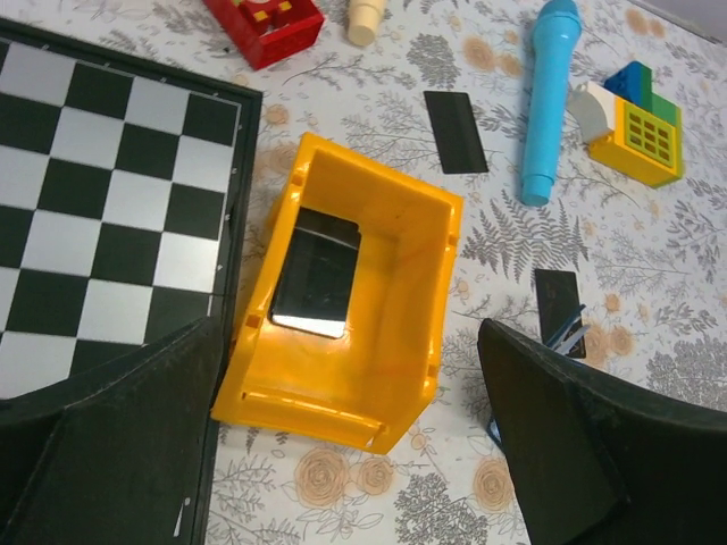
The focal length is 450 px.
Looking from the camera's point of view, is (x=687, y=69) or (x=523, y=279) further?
(x=687, y=69)

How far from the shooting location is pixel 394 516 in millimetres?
324

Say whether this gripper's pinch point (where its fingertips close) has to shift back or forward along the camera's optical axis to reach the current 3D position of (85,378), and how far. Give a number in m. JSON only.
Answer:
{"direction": "back", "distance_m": 0.059}

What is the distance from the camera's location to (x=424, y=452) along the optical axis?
343mm

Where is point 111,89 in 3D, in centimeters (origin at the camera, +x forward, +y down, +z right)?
(29.3, -12.5, -16.2)

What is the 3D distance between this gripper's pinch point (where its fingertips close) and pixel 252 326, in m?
0.104

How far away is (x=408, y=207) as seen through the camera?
1.042ft

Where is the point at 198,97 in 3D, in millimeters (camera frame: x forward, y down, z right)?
(315, -128, -112)

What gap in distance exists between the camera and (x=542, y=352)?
0.109m

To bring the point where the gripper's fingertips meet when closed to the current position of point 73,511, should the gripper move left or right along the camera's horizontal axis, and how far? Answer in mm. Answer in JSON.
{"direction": "left", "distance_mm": 44}

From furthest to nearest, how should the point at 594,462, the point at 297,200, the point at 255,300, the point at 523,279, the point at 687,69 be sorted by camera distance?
the point at 687,69
the point at 523,279
the point at 297,200
the point at 255,300
the point at 594,462

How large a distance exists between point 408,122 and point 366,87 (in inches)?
1.90

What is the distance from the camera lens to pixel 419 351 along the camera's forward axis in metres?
0.283

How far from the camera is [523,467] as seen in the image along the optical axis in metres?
0.111

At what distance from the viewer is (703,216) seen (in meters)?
0.544

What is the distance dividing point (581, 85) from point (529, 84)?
0.053m

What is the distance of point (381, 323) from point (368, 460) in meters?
0.102

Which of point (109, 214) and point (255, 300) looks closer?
point (255, 300)

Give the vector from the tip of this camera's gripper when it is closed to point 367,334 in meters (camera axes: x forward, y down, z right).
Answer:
(0.195, 0.027, 0.011)

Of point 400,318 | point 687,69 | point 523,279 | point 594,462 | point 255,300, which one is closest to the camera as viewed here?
point 594,462

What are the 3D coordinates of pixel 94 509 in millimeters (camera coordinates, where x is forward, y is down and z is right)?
(77, 41, -45)

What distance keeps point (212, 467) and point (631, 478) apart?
25.6cm

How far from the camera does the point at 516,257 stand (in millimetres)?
419

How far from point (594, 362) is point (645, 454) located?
0.412 metres

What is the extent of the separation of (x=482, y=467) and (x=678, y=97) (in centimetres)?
55.4

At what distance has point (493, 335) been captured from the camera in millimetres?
134

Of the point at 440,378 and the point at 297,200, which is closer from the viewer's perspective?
the point at 297,200
